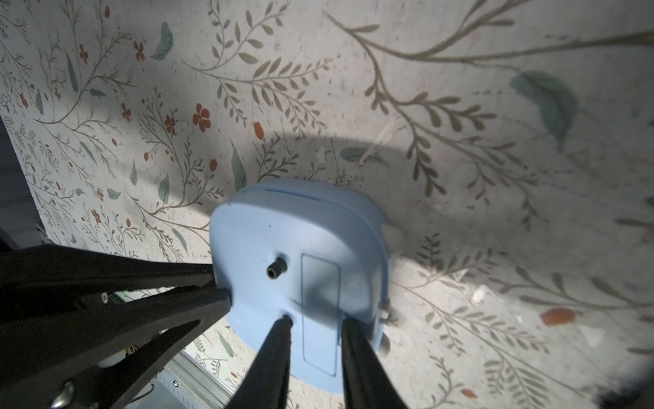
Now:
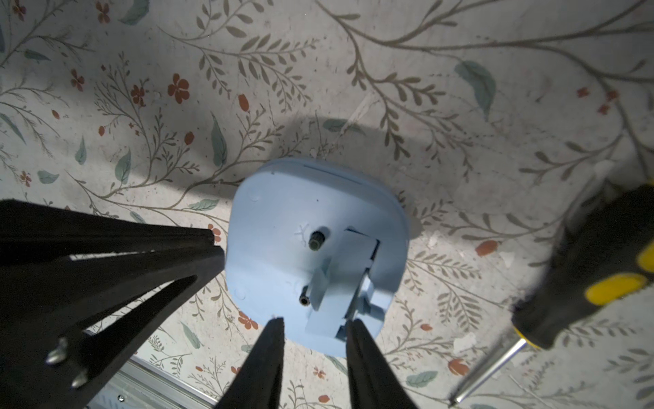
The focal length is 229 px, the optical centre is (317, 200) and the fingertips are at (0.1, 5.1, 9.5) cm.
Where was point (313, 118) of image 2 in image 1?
[328, 147]
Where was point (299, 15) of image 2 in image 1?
[310, 33]
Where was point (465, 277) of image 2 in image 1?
[524, 347]
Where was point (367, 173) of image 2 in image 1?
[391, 210]
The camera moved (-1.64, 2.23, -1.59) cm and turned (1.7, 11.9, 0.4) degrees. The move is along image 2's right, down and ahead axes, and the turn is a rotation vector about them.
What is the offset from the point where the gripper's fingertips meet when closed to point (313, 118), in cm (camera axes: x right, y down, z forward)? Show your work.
Match in image 1: (328, 147)
Lens distortion: small, but non-square pixels can throw off triangulation
Estimated depth ~ 13.4 cm
Right of the camera ~ -0.2 cm
Down from the camera ~ -4.4 cm
From the fingertips = (right, down, depth) - fingertips = (-0.2, -4.4, 13.4) - (0.1, 5.1, 9.5) = (-0.3, -9.5, 3.9) cm
Would closing now pinch that exact spot? no
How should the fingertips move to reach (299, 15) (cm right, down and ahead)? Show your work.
Match in image 1: (310, 33)
Lens distortion: small
With the camera's turn undone = (310, 33) rotated by (-1.7, -11.9, -0.4) degrees = (261, 39)
Shift in x = 261 - 299 = -38 px
Pixels from centre = 261 - 317 = -56 px
Depth = (focal length * move right - pixels from centre * move ahead) / shift = (229 * (-1.64) - (-56) * (-1.59)) / (-38) = (-375.56 - 89.04) / (-38) = -464.6 / (-38) = 12.2 cm
Right of the camera ~ -0.9 cm
Down from the camera ~ -9.2 cm
From the fingertips = (right, down, depth) - fingertips = (-0.9, -9.2, 12.2) - (0.1, 5.1, 9.5) = (-1.0, -14.3, 2.7) cm
Would closing now pinch that exact spot? no
